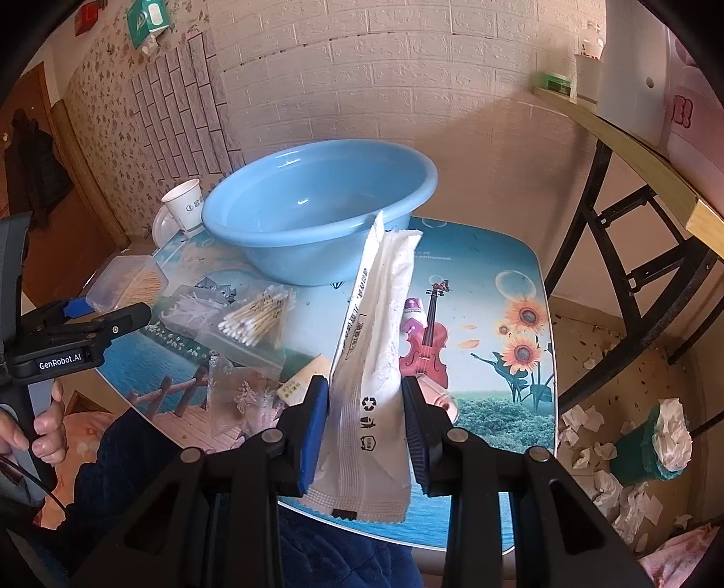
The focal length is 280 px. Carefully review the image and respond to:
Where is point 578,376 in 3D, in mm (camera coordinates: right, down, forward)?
(732, 225, 711)

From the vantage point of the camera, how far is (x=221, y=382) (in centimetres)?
18.9

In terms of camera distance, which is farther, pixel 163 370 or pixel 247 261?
pixel 247 261

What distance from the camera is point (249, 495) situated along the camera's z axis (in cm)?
4.9

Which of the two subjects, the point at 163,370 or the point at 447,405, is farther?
the point at 163,370

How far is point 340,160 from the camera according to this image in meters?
0.353

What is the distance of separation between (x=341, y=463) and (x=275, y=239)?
6.06 inches

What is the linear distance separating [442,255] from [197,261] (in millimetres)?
334

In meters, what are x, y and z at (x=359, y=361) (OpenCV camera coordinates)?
(-0.001, 0.022, 0.117)

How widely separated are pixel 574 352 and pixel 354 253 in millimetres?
949

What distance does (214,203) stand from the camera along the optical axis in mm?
256

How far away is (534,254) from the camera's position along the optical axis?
0.300 meters

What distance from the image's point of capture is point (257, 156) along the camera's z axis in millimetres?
794

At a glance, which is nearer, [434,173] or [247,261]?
[434,173]

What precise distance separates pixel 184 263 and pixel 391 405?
386mm

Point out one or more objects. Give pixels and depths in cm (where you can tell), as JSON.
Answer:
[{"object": "folding table", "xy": [634, 149]}, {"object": "green bin", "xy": [647, 448]}, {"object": "box", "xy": [131, 280], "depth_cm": 15.8}, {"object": "long white packet", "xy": [380, 325], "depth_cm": 12.5}, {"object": "basin", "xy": [317, 212], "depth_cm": 37.0}]

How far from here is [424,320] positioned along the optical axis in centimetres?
23.0

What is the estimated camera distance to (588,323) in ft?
2.710
